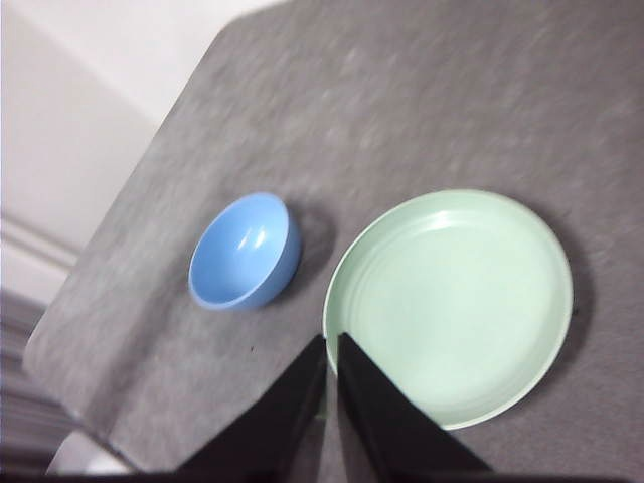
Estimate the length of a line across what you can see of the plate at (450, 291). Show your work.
Actual size: about 19.1 cm
Edges: (349, 247), (556, 354)
Size in the image = sqrt((556 - 349)^2 + (354 - 247)^2) = 233 px
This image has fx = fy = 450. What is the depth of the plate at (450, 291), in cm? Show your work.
Distance from the camera = focal length * actual size / size in the image = 450 * 19.1 / 233 = 36.9 cm
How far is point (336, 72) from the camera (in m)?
0.634
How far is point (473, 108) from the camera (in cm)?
46.4
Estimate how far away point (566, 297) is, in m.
0.306
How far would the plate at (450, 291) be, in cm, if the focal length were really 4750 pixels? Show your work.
Distance from the camera = focal length * actual size / size in the image = 4750 * 19.1 / 233 = 389.4 cm
